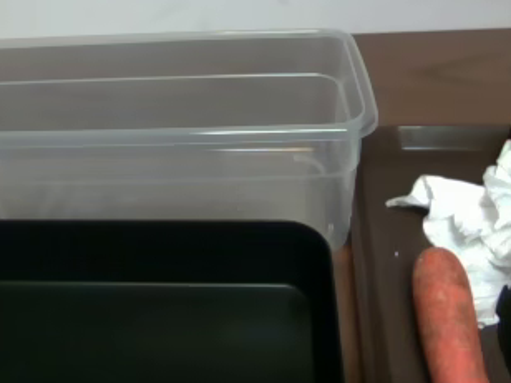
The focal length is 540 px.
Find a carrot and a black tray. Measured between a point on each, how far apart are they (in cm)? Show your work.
Carrot: pixel (447, 320), depth ≈ 25.2 cm
Black tray: pixel (163, 317), depth ≈ 29.2 cm
Offset in the image plane ≈ 14.0 cm
Depth offset = 29.2 − 25.2 = 4.0 cm
Straight-line distance = √(offset in the image plane² + depth offset²) = √(14.0² + 4.0²) = 14.6 cm
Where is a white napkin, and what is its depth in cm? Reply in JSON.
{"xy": [486, 221], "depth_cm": 31.8}
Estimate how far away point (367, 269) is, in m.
0.306
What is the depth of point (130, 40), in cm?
38.9
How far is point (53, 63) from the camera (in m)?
0.396
